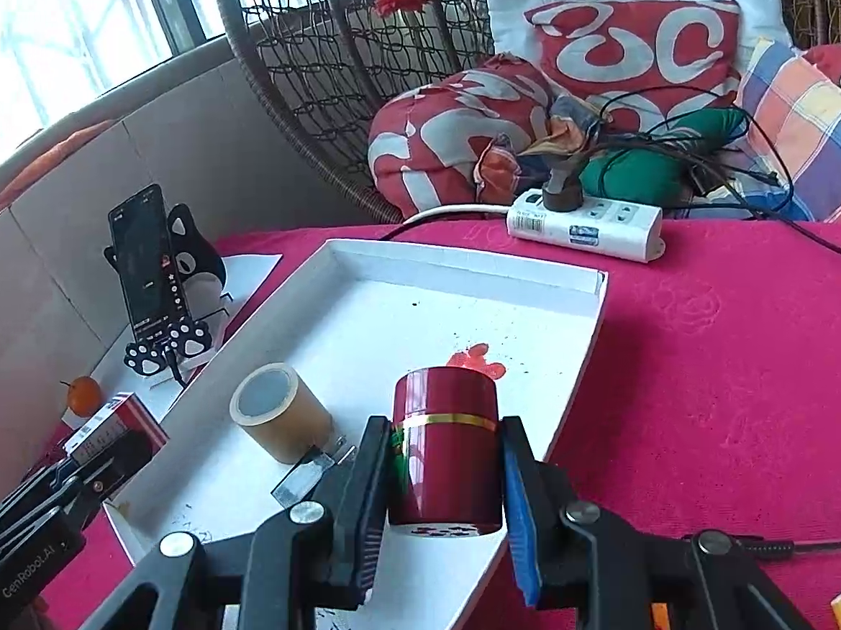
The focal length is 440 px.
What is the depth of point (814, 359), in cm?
20.9
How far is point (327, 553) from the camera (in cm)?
6.9
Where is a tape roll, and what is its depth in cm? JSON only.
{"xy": [278, 413], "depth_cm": 24.1}
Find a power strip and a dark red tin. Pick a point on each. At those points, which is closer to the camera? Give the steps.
Power strip: pixel (584, 223), depth ~ 32.9 cm
Dark red tin: pixel (444, 444), depth ~ 9.9 cm
Depths: 9.9 < 32.9
Closer: dark red tin
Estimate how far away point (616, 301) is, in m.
0.301
